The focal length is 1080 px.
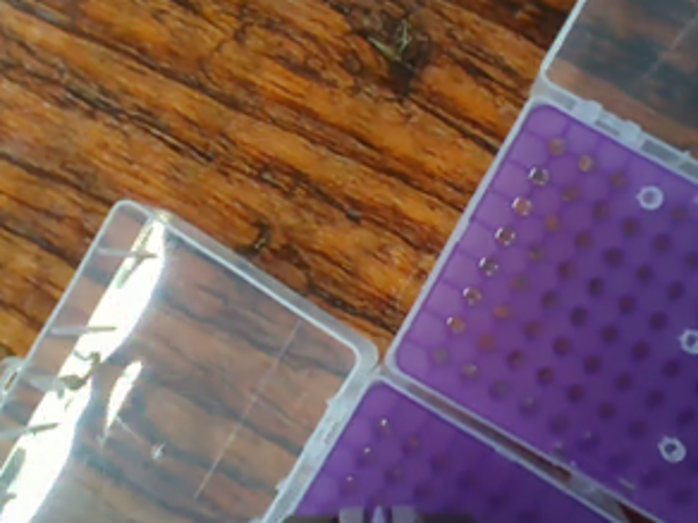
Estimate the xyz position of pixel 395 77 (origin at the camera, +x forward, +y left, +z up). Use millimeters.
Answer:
(322, -14, 55)

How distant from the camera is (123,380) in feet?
1.097

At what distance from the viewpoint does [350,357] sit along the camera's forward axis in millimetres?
324

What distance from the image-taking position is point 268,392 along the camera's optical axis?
0.330 meters

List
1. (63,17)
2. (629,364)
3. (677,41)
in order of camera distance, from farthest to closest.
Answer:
(63,17), (677,41), (629,364)

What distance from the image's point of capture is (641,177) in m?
0.272

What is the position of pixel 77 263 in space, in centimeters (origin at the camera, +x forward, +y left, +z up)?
(33.6, 8.3, -0.1)

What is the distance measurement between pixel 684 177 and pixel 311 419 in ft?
0.432

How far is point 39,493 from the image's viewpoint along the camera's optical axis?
1.110 feet

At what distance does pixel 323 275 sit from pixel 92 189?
76 mm

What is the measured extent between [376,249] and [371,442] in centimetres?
6.6

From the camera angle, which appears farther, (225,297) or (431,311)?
(225,297)

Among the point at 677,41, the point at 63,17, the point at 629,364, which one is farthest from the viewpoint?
the point at 63,17

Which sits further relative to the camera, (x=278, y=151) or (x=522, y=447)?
(x=278, y=151)

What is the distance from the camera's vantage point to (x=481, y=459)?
0.920ft

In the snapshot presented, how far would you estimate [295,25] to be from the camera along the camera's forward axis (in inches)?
12.80

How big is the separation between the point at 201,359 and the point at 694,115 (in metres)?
0.164

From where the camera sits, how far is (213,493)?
1.093ft

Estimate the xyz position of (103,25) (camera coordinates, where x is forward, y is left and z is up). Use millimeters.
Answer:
(331, 74, 72)

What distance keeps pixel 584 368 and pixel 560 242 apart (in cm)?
3.3

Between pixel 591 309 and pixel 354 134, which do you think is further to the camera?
pixel 354 134

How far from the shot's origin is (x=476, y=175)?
0.321 m

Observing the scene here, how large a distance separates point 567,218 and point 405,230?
0.209 ft
